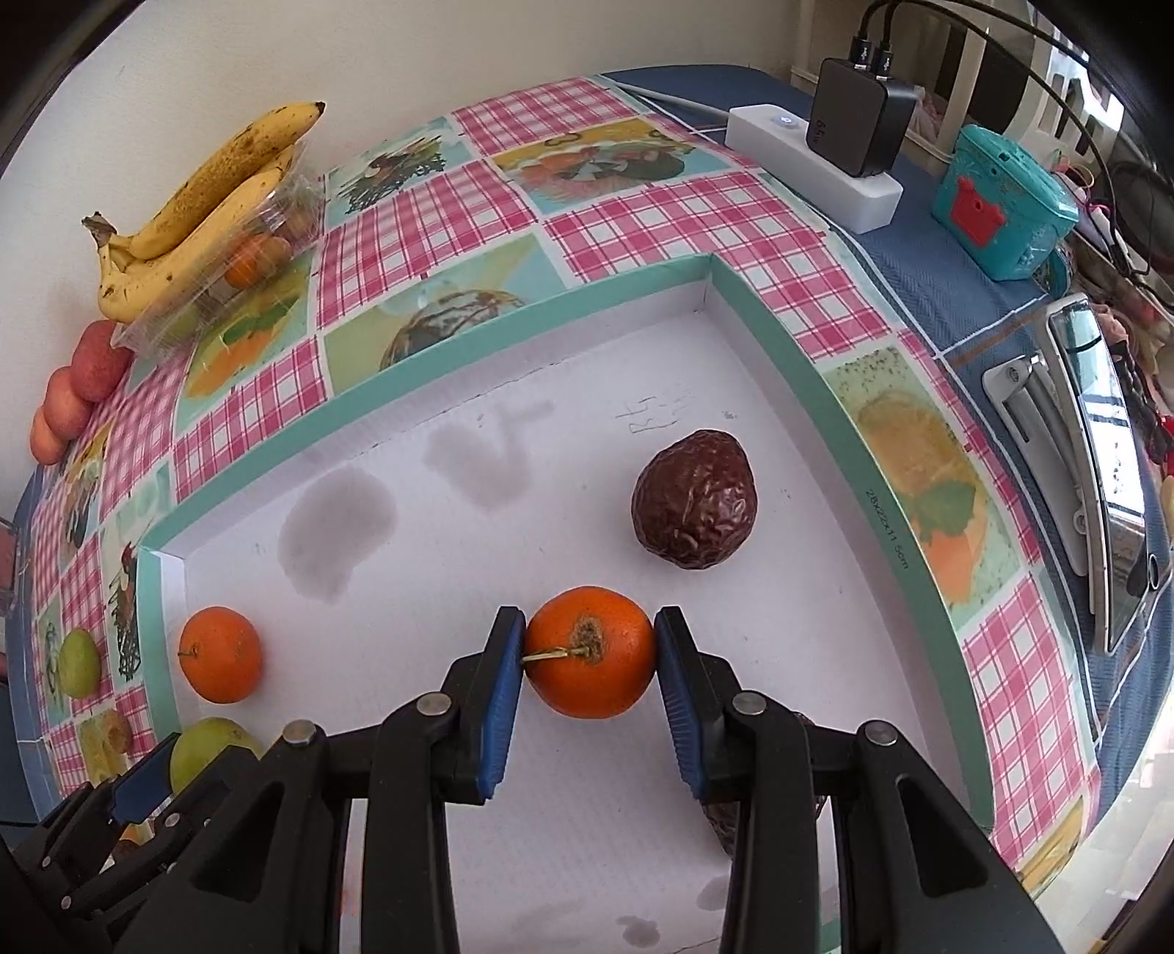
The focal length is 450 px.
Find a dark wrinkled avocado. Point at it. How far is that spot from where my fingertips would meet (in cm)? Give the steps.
Where the fingertips would meet: at (588, 628), depth ~ 12.9 cm
Dark wrinkled avocado: at (695, 501), depth ~ 11.3 cm
Forward = object depth - fingertip depth = 11.3 - 12.9 = -1.6 cm
Right of the fingertips ~ 2.7 cm
Down from the fingertips ~ -3.7 cm
Total distance = sqrt(forward**2 + right**2 + down**2) = sqrt((-1.6)**2 + 2.7**2 + (-3.7)**2) = 4.9 cm
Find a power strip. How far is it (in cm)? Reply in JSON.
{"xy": [768, 144], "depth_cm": 18.7}
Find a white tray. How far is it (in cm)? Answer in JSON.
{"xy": [503, 468], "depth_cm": 15.5}
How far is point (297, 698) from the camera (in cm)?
13.6
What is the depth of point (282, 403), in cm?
17.8
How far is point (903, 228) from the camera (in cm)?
18.3
